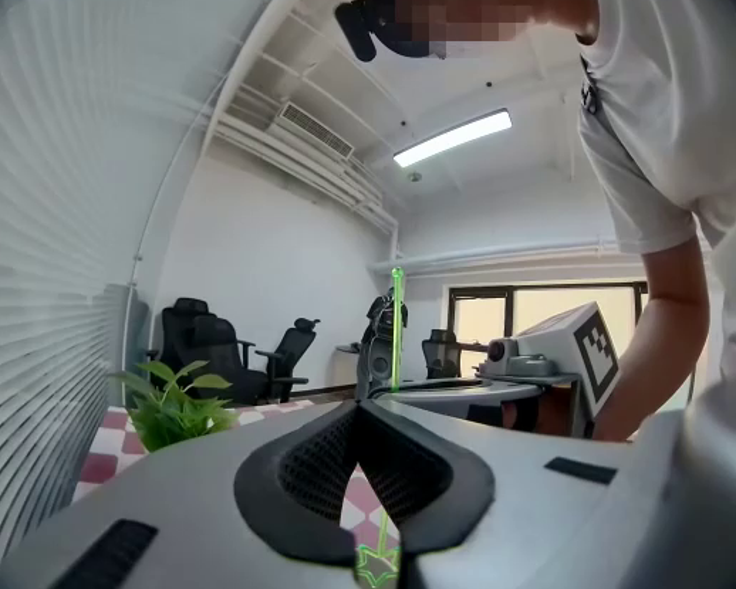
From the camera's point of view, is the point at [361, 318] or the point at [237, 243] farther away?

Looks like the point at [361, 318].

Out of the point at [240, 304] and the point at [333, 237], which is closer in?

The nearer one is the point at [240, 304].

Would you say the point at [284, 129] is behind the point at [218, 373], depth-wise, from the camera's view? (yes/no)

yes

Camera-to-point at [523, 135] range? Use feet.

Around 6.1 feet.

